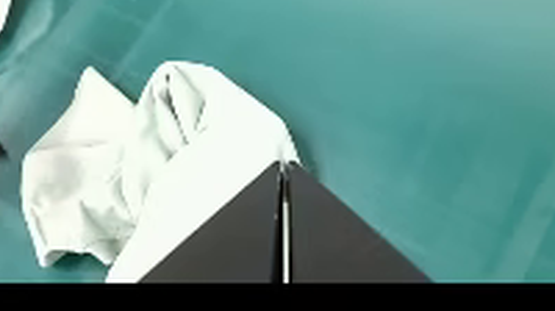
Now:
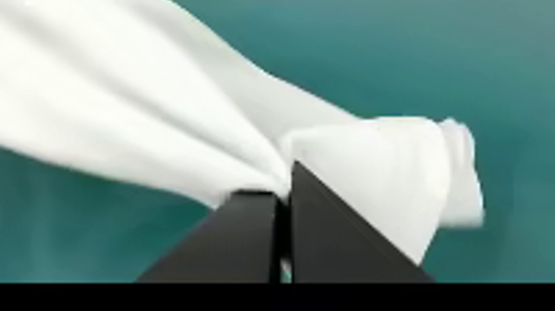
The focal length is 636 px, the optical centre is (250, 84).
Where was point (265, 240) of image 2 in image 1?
on the gripper
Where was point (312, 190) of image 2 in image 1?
on the gripper
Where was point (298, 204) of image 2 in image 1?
on the gripper
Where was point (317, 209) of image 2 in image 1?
on the gripper
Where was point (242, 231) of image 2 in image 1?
on the gripper
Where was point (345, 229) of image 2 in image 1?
on the gripper
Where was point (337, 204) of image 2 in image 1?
on the gripper
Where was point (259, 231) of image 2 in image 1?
on the gripper
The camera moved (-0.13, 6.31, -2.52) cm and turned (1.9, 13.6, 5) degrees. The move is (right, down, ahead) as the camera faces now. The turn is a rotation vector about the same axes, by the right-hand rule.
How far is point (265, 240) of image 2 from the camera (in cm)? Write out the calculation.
In image 1: it moves with the camera, so can't triangulate
Estimated depth ≈ 11.8 cm
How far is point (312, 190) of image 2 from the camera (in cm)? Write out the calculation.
In image 1: it moves with the camera, so can't triangulate
Estimated depth ≈ 14.6 cm
